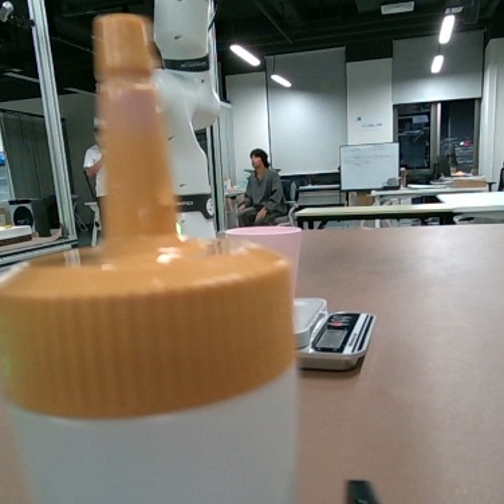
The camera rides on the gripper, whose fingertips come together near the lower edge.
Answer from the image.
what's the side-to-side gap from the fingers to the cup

Right: 3.4 centimeters.

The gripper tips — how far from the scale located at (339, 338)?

Around 34.3 centimeters.

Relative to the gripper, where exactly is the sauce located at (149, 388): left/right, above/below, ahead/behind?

Left: 0.9 centimeters, then up: 5.6 centimeters, then back: 7.3 centimeters.

